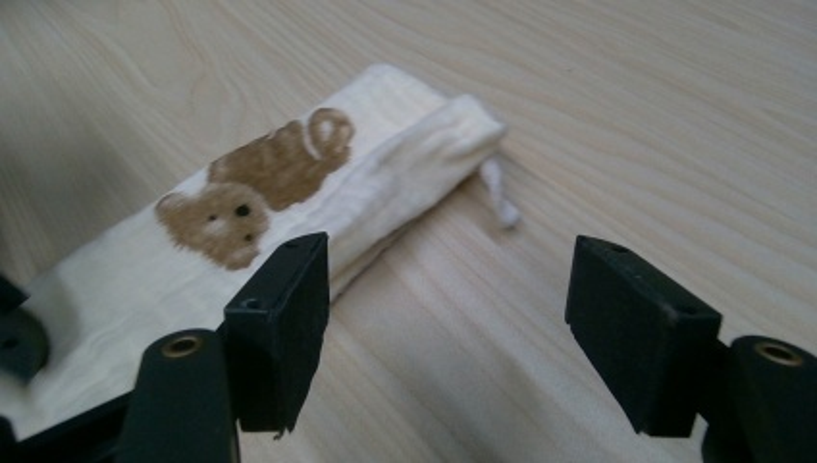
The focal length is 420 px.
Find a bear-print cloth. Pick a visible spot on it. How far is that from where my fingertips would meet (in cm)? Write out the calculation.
Where the fingertips would meet: at (441, 255), depth ~ 11.2 cm
Bear-print cloth: at (264, 178), depth ~ 16.2 cm
Forward = object depth - fingertip depth = 16.2 - 11.2 = 5.0 cm
Right of the fingertips ~ -6.4 cm
Down from the fingertips ~ -2.7 cm
Total distance = sqrt(forward**2 + right**2 + down**2) = sqrt(5.0**2 + (-6.4)**2 + (-2.7)**2) = 8.6 cm
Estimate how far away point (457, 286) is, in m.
0.145
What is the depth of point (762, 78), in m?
0.203
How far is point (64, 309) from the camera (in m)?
0.141
